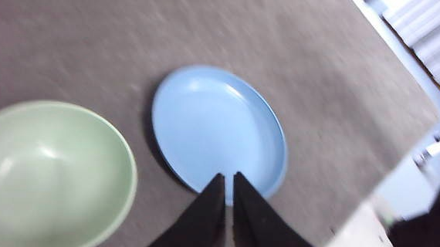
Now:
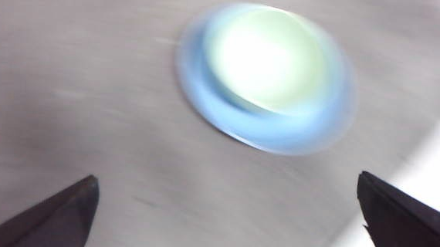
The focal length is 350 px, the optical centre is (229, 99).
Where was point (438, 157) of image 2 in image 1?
[351, 223]
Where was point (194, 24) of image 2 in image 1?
[158, 76]
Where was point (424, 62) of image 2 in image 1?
[342, 141]
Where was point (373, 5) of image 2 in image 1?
[306, 86]
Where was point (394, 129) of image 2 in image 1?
[319, 194]
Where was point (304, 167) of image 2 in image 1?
hidden
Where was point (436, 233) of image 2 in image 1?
on the gripper
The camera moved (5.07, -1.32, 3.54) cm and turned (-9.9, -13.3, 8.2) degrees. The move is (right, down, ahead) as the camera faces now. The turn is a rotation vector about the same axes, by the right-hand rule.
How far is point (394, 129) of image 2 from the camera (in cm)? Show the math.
In image 1: (319, 194)
Lens distortion: small
With the camera's turn undone = (319, 194) rotated by (9.9, 13.3, -8.2) degrees = (418, 117)
Shift in x = 418 - 394 = 24 px
Pixels from centre = 418 - 229 = 189 px
Depth = (focal length × move right - pixels from centre × move ahead) / shift = (350 × 5.07 - 189 × 3.54) / 24 = (1774.5 - 669.06) / 24 = 1105.44 / 24 = 46.1 cm
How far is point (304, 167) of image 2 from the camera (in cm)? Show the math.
In image 1: hidden, so can't triangulate
Depth by eye ≈ 39.8 cm
